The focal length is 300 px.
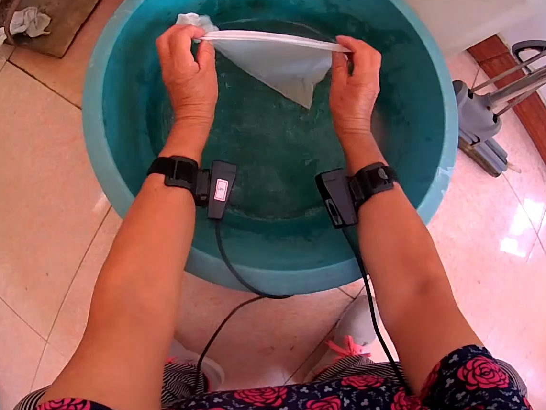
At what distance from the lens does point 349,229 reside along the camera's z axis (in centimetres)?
35.2

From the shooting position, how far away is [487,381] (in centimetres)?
15.0

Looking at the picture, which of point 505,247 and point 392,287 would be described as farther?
point 505,247

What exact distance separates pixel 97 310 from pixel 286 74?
46.0 cm

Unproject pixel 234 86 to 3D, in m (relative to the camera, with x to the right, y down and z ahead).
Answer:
(-0.064, -0.213, 0.495)

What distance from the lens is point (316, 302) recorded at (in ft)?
1.827

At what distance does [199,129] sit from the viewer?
32.6 centimetres

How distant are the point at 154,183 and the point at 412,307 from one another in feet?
0.982

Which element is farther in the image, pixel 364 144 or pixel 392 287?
pixel 364 144

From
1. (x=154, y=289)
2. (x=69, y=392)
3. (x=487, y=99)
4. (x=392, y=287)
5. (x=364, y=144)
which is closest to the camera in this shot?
(x=69, y=392)

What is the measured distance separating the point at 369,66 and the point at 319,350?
0.530 m

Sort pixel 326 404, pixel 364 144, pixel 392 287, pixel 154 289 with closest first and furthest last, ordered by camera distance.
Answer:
pixel 326 404 → pixel 154 289 → pixel 392 287 → pixel 364 144

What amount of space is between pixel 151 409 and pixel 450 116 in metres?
0.515

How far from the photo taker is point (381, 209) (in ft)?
1.086

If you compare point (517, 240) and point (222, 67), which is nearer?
point (222, 67)

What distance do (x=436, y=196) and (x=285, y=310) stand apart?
34.9 cm

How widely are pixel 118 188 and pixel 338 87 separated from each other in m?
0.303

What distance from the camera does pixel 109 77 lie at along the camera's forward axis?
326 millimetres

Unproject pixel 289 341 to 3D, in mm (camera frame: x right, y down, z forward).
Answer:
(38, 275, 552)

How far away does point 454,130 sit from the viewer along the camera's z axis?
0.386 meters

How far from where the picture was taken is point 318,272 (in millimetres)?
360

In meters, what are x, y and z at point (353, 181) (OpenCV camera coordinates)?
(0.098, -0.030, 0.350)

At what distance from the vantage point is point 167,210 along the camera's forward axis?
27.9 cm
